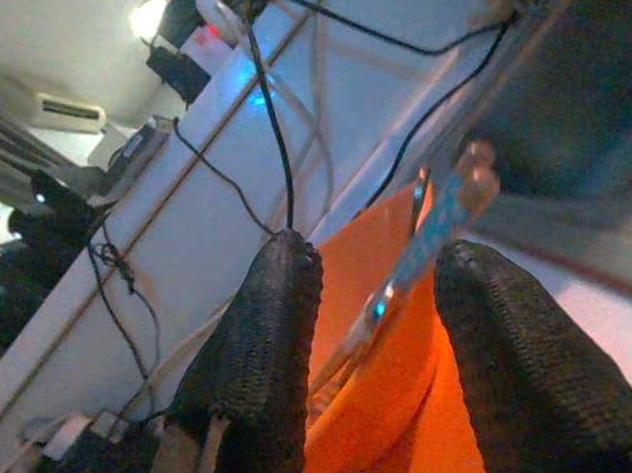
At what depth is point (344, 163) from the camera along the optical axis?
0.553 metres

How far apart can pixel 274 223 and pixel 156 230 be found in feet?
0.435

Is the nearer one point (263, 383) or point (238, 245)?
point (263, 383)

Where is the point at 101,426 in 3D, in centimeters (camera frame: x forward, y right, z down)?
(53.8, -23.7, 21.0)

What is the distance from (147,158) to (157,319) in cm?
19.2

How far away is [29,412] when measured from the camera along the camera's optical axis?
1.955ft

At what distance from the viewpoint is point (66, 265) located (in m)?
0.600

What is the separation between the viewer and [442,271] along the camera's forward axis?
9.3 centimetres

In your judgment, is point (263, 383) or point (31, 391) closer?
point (263, 383)

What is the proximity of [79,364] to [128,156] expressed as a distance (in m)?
0.270

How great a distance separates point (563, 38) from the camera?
466mm

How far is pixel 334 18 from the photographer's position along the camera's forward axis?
0.508m

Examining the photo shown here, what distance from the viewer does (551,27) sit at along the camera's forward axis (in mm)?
465

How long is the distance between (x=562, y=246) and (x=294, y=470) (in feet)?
0.567

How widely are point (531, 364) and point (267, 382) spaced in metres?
0.035

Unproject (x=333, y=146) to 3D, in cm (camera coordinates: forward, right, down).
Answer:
(54.5, 2.0, -10.4)

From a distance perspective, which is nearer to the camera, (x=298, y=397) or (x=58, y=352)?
(x=298, y=397)

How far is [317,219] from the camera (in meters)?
0.565

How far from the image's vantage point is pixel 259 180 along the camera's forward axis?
0.535 m

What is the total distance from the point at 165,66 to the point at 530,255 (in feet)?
1.610

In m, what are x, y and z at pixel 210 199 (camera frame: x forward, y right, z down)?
(0.536, -0.118, -0.042)
